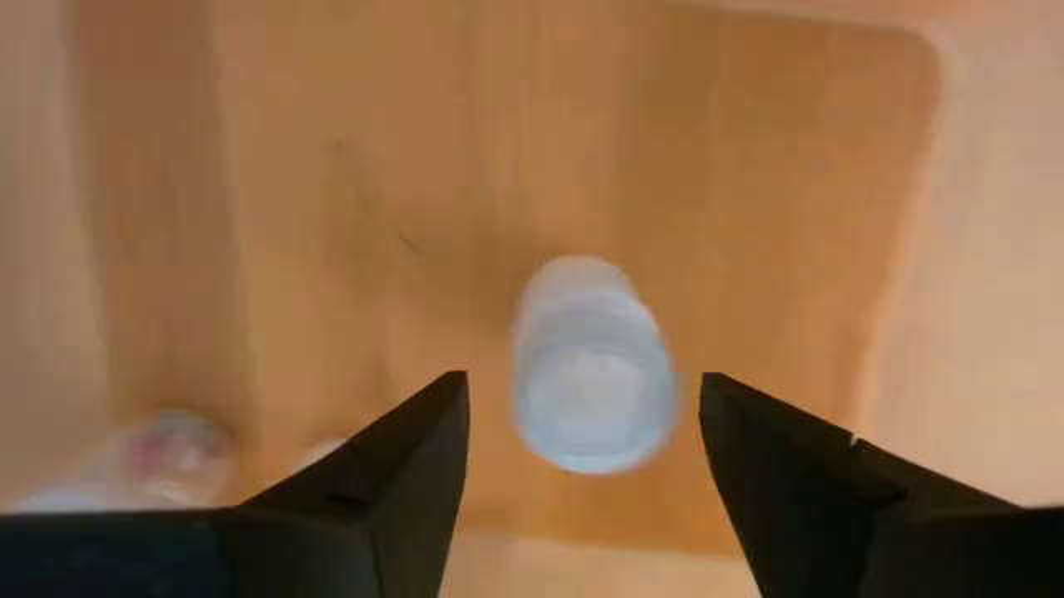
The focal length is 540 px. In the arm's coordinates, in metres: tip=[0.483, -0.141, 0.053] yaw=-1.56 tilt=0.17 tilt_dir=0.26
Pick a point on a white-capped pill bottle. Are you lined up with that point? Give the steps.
White-capped pill bottle: pixel (592, 366)
Spot straight below the gripper: (591, 392)
Offset right in the image: about 0.000 m
Offset up in the image: about 0.007 m
Image right, in the arm's axes = (cos(yaw), sin(yaw)) = (cos(-1.56), sin(-1.56)) = (0.011, -1.000)
Image up, in the arm's axes = (-sin(yaw), cos(yaw)) = (1.000, 0.011)
Move = offset right * image right + offset up * image up = 0.000 * (0.011, -1.000) + 0.007 * (1.000, 0.011) = (0.007, 0.000) m
New position = tip + move = (0.483, -0.141) + (0.007, 0.000) = (0.490, -0.141) m
Distance to move = sqrt(0.007^2 + 0.000^2) = 0.007 m
Lined up (within 0.02 m)? 0.007 < 0.02, so yes
